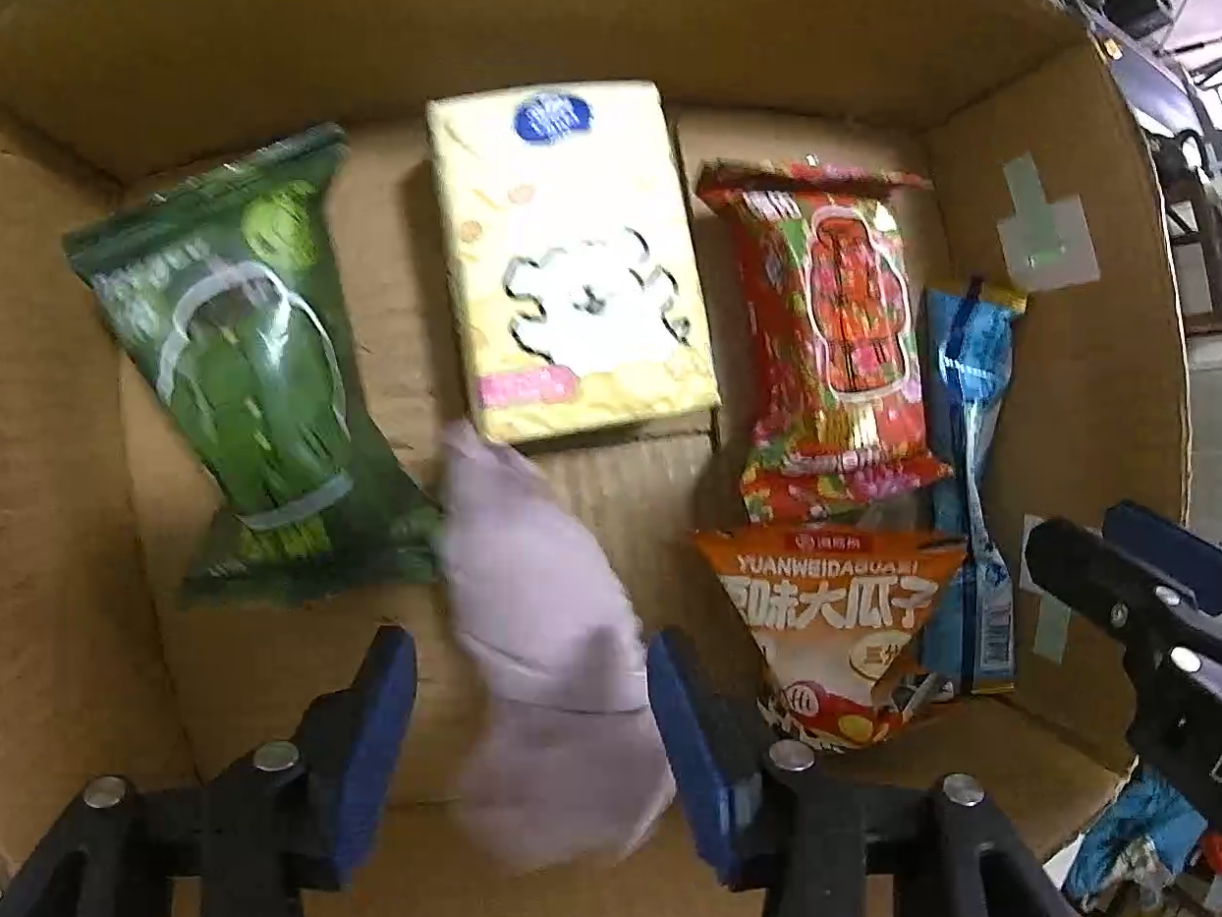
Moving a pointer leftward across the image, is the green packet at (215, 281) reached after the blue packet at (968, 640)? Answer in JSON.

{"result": "yes"}

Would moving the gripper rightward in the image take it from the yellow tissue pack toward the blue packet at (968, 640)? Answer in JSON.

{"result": "yes"}

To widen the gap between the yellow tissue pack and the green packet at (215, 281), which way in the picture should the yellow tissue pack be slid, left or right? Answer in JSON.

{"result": "right"}

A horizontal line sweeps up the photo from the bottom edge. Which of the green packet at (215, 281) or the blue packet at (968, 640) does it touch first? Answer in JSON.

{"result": "the blue packet"}

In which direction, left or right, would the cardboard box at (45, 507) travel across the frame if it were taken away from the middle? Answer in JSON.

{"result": "left"}

